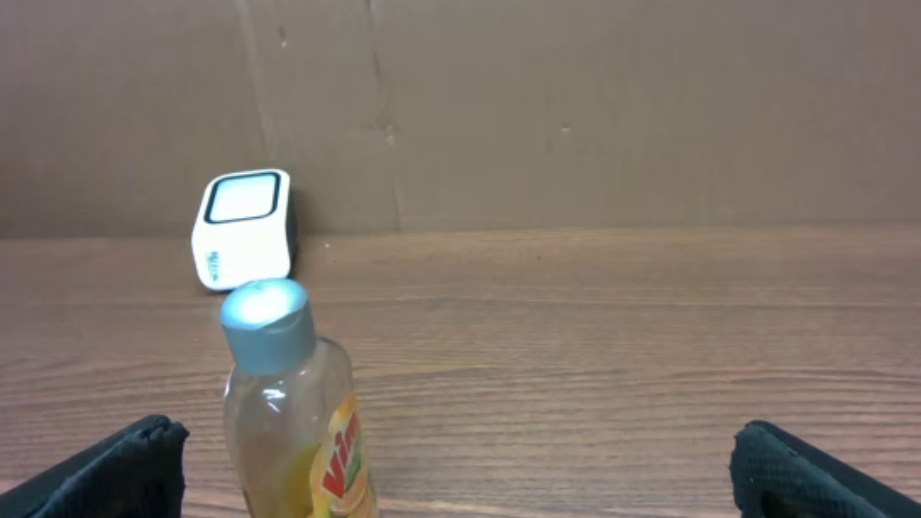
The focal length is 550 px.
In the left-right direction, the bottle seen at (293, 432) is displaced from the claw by 6.6cm left.
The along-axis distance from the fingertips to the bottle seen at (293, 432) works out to 8.3cm.
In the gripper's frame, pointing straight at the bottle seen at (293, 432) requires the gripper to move down.
